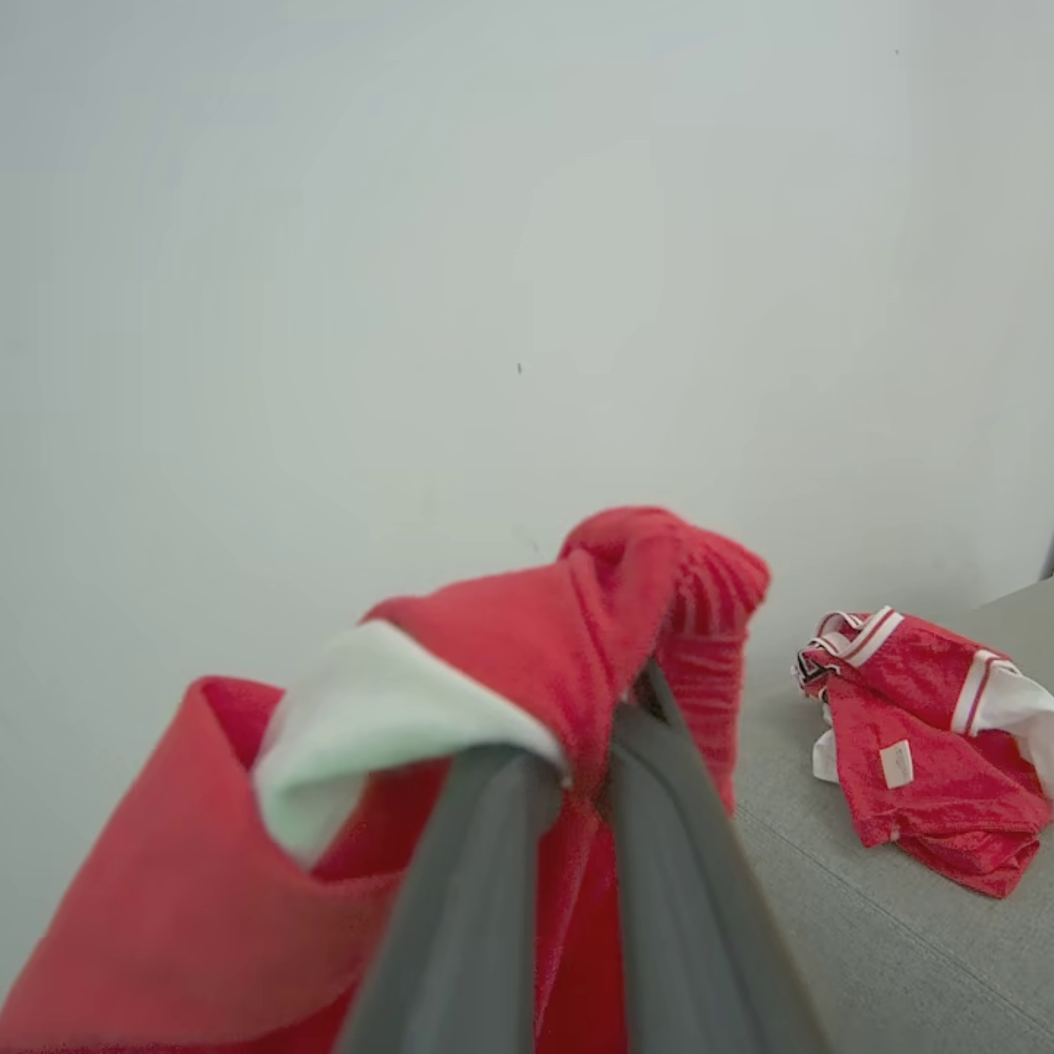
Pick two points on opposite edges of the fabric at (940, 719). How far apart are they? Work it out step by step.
Physical size ≈ 14.5 cm
Endpoints: (888, 840), (974, 643)
Size in the image = √((974 − 888)² + (840 − 643)²) = 215 px
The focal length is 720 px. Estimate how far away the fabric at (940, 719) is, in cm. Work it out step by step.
Depth = focal length × physical size / size in the image = 720 × 14.5 / 215 = 48.6 cm
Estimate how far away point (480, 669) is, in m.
0.083
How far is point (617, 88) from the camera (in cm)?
59.8
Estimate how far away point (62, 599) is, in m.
0.478
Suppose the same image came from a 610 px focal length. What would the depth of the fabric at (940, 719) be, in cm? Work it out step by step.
Depth = focal length × physical size / size in the image = 610 × 14.5 / 215 = 41.1 cm
